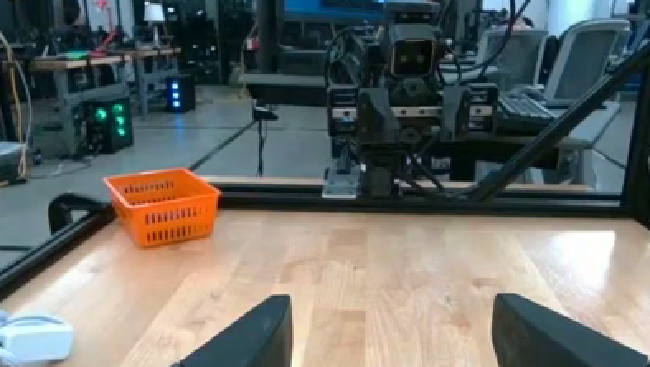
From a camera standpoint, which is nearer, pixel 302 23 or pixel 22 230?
pixel 302 23

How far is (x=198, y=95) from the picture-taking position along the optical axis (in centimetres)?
568.6

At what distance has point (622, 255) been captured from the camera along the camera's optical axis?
0.618 m

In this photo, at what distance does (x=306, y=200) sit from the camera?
2.541 feet

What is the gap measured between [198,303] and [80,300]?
0.114m

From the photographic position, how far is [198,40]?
5.356 metres

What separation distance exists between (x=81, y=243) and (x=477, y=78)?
50.2cm

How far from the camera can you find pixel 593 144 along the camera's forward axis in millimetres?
963

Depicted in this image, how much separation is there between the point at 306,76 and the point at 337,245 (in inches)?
27.05

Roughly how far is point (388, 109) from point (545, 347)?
1.564ft

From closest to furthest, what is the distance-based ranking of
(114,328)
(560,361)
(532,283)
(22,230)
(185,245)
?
(560,361)
(114,328)
(532,283)
(185,245)
(22,230)

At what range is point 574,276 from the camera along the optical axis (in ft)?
1.845

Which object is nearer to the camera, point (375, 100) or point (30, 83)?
point (375, 100)

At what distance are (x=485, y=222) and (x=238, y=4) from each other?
196.27 inches

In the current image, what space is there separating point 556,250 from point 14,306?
0.586 m

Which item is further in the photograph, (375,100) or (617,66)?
(617,66)

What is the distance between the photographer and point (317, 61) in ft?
4.201

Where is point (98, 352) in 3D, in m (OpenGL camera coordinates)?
(-0.183, -0.137, -0.426)

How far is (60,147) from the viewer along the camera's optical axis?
15.312 ft

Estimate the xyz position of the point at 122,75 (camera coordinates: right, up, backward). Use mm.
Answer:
(-1815, 965, -4926)

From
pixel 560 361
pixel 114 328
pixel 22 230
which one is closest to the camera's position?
pixel 560 361

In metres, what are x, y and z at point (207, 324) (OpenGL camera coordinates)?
(-0.104, -0.125, -0.469)

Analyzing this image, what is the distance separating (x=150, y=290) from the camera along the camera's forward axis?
534 millimetres
